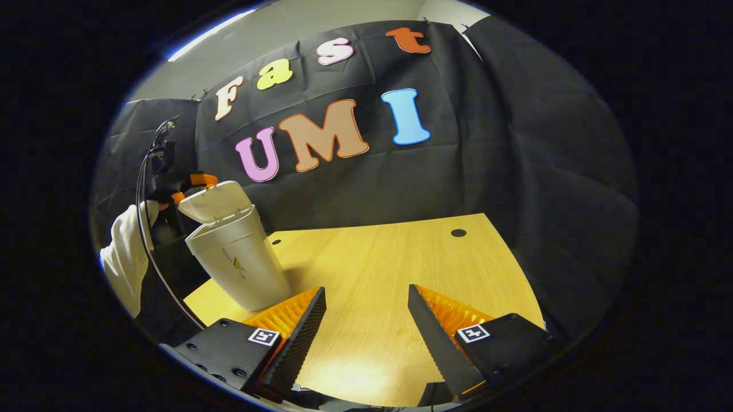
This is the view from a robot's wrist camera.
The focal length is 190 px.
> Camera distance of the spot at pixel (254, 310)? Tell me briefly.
Looking through the camera, the spot at pixel (254, 310) is about 41.0 centimeters away.
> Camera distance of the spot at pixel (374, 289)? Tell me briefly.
Looking through the camera, the spot at pixel (374, 289) is about 43.5 centimeters away.
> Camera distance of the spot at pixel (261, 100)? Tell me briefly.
Looking through the camera, the spot at pixel (261, 100) is about 66.4 centimeters away.
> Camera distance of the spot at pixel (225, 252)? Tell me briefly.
Looking through the camera, the spot at pixel (225, 252) is about 32.5 centimeters away.
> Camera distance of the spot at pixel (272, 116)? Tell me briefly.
Looking through the camera, the spot at pixel (272, 116) is about 69.8 centimeters away.
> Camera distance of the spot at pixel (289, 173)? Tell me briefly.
Looking through the camera, the spot at pixel (289, 173) is about 81.7 centimeters away.
